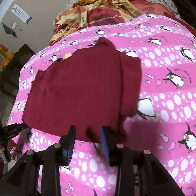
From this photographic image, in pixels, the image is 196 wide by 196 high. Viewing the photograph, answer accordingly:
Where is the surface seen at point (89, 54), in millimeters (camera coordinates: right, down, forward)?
(-23, -128, 251)

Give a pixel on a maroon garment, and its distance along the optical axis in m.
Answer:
(73, 90), 0.234 m

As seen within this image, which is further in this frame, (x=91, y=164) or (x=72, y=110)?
(x=72, y=110)

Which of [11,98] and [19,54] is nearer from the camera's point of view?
[19,54]

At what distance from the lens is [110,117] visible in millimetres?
163

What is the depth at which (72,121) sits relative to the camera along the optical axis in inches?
7.71

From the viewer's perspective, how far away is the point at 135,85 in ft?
0.601

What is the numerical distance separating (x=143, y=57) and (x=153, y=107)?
137 mm

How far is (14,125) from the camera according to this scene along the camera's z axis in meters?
0.225

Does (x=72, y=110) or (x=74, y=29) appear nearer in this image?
(x=72, y=110)

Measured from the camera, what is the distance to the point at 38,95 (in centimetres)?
28.9

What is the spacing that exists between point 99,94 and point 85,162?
5.69 inches

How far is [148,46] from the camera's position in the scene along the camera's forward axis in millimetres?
204

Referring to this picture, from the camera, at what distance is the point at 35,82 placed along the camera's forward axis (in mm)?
332

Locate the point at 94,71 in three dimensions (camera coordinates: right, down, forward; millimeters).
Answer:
(-8, -70, 233)

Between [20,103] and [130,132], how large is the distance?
1.742 feet

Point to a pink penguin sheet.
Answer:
(171, 105)

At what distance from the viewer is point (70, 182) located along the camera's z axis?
0.135 m

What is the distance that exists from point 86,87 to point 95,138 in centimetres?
11.9
